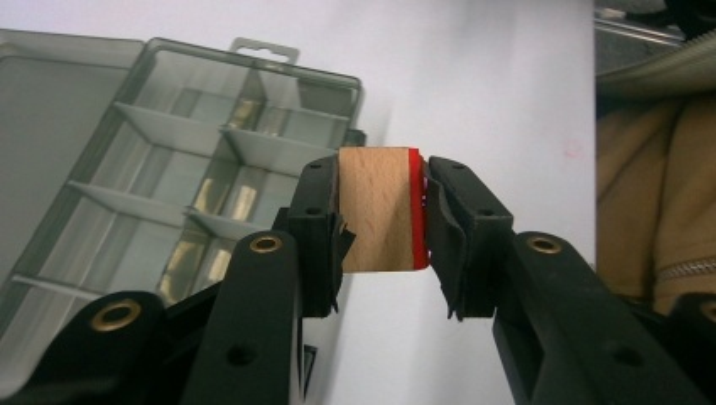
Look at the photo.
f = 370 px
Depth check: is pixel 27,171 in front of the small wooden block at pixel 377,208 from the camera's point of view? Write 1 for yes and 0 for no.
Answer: 0
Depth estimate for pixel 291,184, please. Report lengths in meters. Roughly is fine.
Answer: I'd say 0.22 metres.
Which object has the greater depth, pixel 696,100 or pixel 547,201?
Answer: Pixel 696,100 sits farther back.
